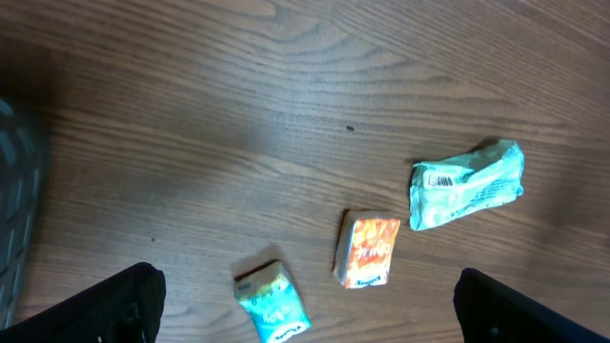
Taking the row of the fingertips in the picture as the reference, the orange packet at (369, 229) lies above it.
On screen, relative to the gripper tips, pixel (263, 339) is lower.
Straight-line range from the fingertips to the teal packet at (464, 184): 267 mm.
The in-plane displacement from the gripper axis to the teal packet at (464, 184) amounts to 159 mm right and 74 mm down.
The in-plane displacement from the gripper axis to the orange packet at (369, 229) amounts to 61 mm right and 107 mm down.
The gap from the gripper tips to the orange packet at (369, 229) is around 212 mm.
